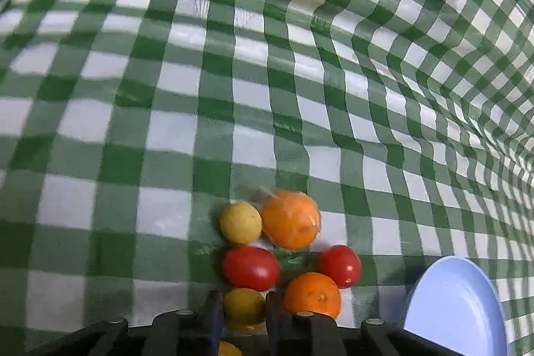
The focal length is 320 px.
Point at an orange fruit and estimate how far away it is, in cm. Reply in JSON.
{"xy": [313, 292], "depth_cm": 18.9}
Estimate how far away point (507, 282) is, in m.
0.329
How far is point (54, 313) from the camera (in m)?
0.143
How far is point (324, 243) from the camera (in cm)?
23.2
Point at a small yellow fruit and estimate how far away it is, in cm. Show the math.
Pixel: (241, 222)
Endpoints: (240, 201), (240, 244)
Apparent size = 244 − 201 = 43 px
Physical size ≈ 2.6 cm
Distance from the camera = focal length × physical size / apparent size = 320 × 2.6 / 43 = 19.3 cm
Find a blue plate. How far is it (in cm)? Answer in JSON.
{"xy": [454, 307], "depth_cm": 25.7}
